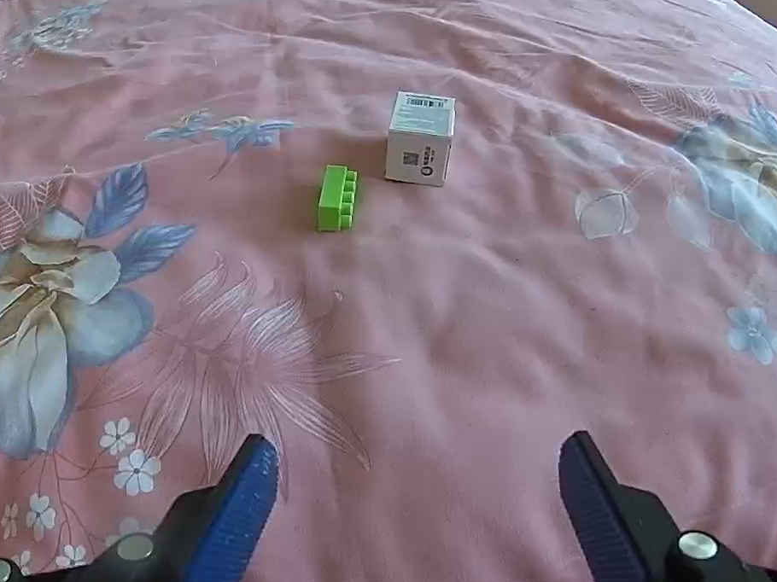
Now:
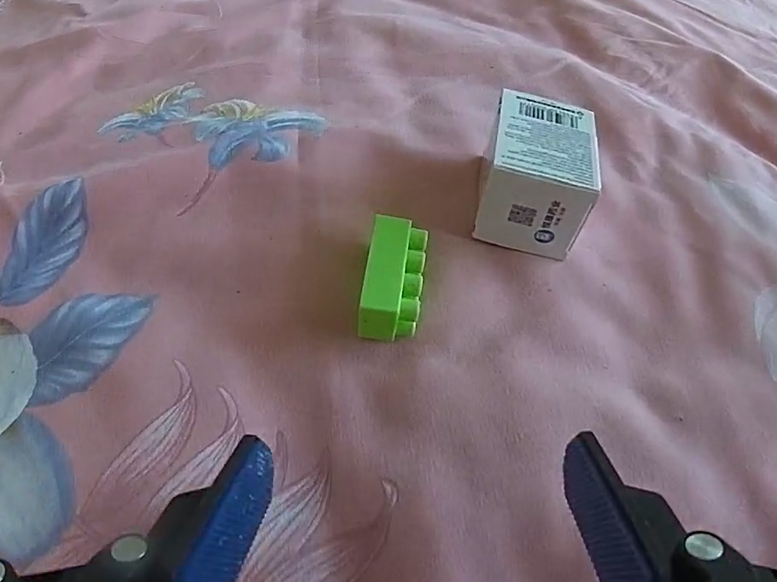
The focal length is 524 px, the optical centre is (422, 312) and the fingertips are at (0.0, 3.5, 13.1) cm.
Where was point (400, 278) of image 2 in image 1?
[340, 194]
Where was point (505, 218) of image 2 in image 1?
[402, 162]
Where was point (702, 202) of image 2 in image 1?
[541, 147]
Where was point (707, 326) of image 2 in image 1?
[538, 213]
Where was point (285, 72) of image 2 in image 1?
[267, 98]
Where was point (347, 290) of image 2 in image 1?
[312, 208]
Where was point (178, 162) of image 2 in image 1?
[206, 150]
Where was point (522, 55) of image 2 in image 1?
[423, 74]
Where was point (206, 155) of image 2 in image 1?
[224, 146]
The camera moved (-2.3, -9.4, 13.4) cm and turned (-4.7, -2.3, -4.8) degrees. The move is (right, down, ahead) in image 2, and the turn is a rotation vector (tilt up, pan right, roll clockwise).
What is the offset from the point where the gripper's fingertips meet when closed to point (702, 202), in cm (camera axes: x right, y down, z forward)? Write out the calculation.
In image 1: (541, 147)
Lens distortion: too large to triangulate
Depth by eye ≈ 23.9 cm
Right of the camera ≈ 14.5 cm
Down from the camera ≈ -5.7 cm
Offset = (right, down, depth) − fingertips = (14.5, -5.7, 23.9) − (0.0, 3.5, 13.1) = (14.5, -9.2, 10.8) cm
Between the fingers? no
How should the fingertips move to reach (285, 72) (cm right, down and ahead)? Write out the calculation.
In image 1: (267, 98)
Lens distortion: too large to triangulate
Depth by eye ≈ 27.3 cm
Right of the camera ≈ -7.9 cm
Down from the camera ≈ -13.9 cm
Offset = (right, down, depth) − fingertips = (-7.9, -13.9, 27.3) − (0.0, 3.5, 13.1) = (-7.9, -17.4, 14.2) cm
Between the fingers? no
